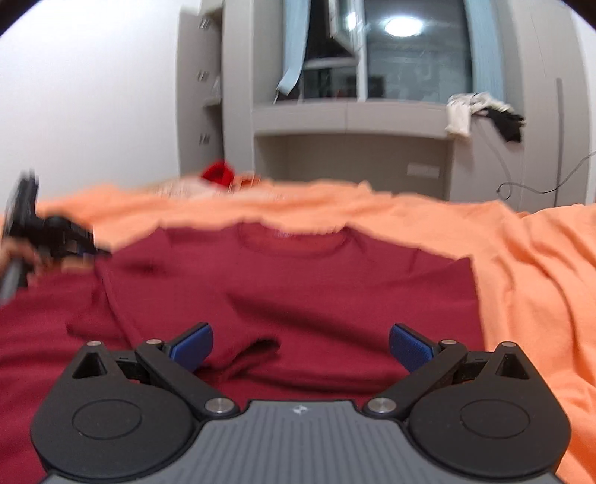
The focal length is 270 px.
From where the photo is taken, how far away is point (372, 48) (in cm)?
196.7

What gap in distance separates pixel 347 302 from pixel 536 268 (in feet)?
0.775

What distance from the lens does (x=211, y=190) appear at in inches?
40.09

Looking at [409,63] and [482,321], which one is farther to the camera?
[409,63]

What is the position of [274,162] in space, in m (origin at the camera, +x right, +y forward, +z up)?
(-0.235, 2.205, 0.831)

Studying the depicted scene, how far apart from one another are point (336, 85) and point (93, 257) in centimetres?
257.8

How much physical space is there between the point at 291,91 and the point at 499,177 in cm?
159.5

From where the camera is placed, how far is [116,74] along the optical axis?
1.224 metres

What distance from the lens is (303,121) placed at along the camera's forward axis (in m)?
1.704

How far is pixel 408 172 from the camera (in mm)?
2044

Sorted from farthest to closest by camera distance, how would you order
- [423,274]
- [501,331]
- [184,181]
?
[184,181] → [423,274] → [501,331]

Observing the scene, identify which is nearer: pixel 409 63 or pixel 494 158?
pixel 494 158

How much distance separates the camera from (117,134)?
55.66 inches

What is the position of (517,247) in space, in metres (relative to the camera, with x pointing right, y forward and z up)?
(0.283, 0.283, 0.018)

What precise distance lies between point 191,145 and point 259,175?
0.667 meters

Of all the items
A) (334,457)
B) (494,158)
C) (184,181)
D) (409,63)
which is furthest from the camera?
(409,63)

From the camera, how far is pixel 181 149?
1.951 meters

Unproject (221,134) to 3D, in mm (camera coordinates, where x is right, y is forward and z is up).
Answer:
(-749, 2275, 1174)

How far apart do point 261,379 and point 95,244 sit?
34.2 centimetres

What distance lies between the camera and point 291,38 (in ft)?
5.923

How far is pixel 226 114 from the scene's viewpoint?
6.199 feet

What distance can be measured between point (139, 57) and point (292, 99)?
1.274m

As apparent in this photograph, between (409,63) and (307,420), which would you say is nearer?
(307,420)
